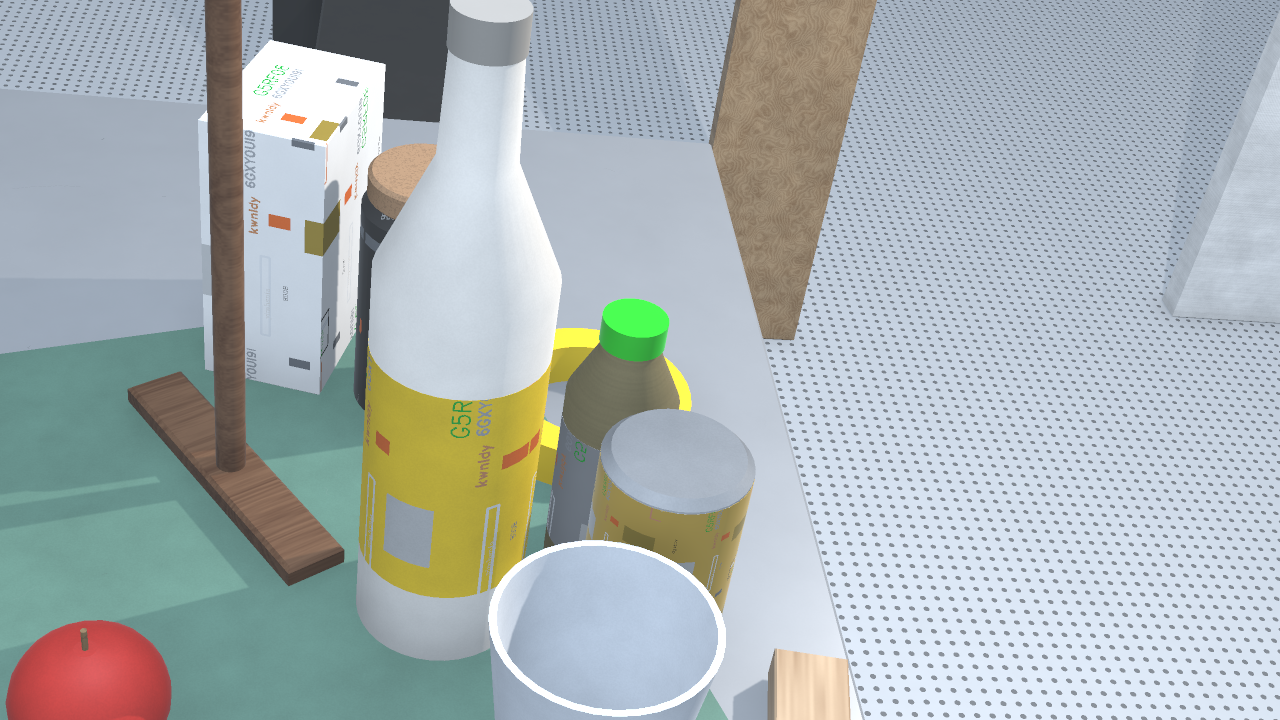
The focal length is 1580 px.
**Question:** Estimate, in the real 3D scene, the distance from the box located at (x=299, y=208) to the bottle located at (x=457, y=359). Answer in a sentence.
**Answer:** The Euclidean distance from the box located at (x=299, y=208) to the bottle located at (x=457, y=359) measures 8.3 inches.

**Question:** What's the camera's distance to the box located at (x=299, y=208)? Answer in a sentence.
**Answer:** The estimated depth of the box located at (x=299, y=208) from the camera is 30.8 inches.

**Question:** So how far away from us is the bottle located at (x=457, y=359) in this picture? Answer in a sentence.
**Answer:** The bottle located at (x=457, y=359) is at a depth of 24.0 inches.

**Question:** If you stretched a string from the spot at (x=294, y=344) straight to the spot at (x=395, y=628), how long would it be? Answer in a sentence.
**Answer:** The spot at (x=395, y=628) lies at a distance from the spot at (x=294, y=344) of about 7.7 inches.

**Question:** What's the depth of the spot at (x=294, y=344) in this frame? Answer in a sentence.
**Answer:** The spot at (x=294, y=344) appears at a camera distance of 32.7 inches.

